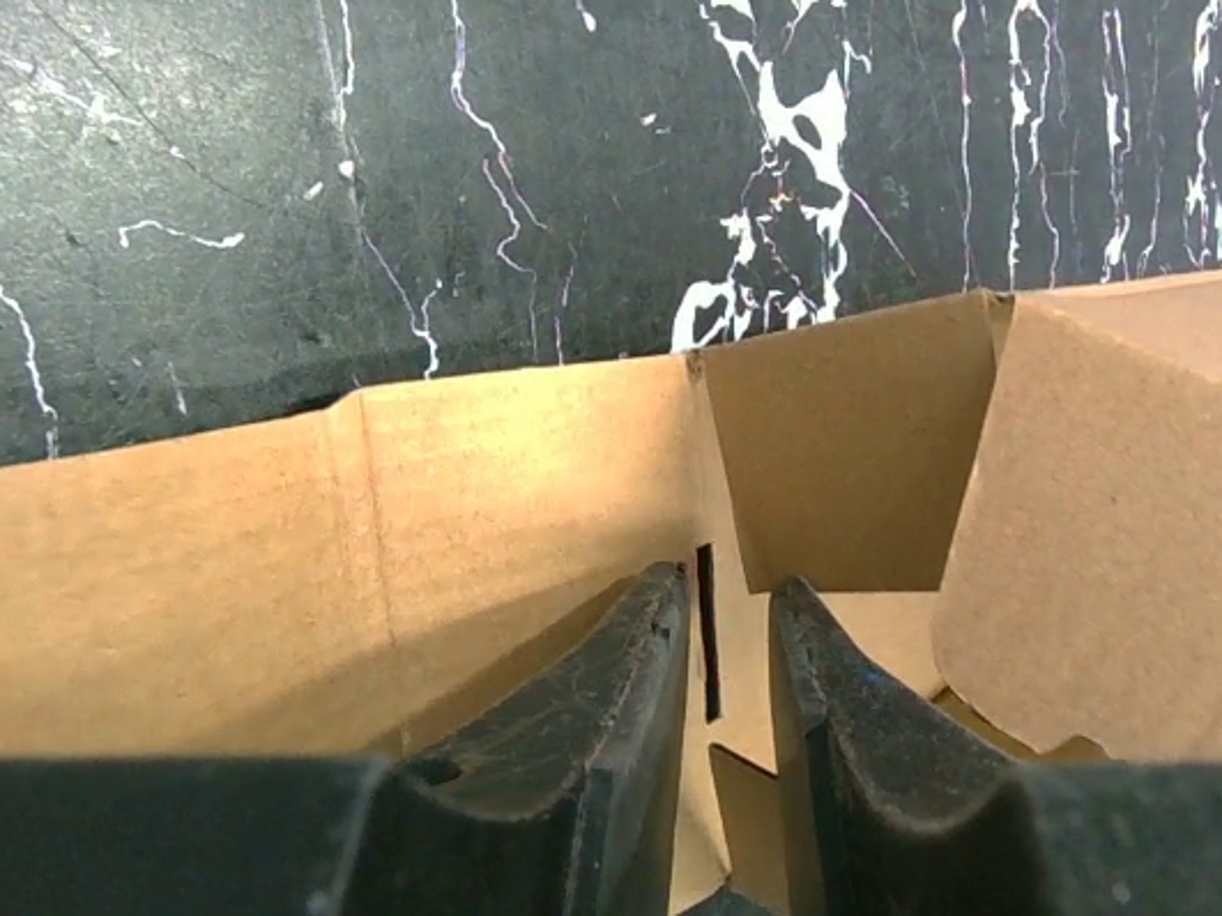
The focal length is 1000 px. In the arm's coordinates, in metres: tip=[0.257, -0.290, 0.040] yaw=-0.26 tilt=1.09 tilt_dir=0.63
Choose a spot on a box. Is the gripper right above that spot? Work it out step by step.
Box: at (1181, 523)
Going straight down, the gripper lands at: (723, 592)
Gap right in the picture: about 0.006 m
Gap up in the picture: about 0.017 m
Picture right, in the arm's axes = (cos(yaw), sin(yaw)) = (cos(-0.26), sin(-0.26)) = (0.966, -0.257)
Picture up, in the arm's axes = (-sin(yaw), cos(yaw)) = (0.257, 0.966)
Move = gap right * picture right + gap up * picture up = 0.006 * (0.966, -0.257) + 0.017 * (0.257, 0.966) = (0.010, 0.015) m
Goal = tip + move = (0.257, -0.290) + (0.010, 0.015) = (0.267, -0.275) m
Length of the move = sqrt(0.010^2 + 0.015^2) = 0.018 m
Lined up (within 0.02 m)? 0.018 < 0.02, so yes
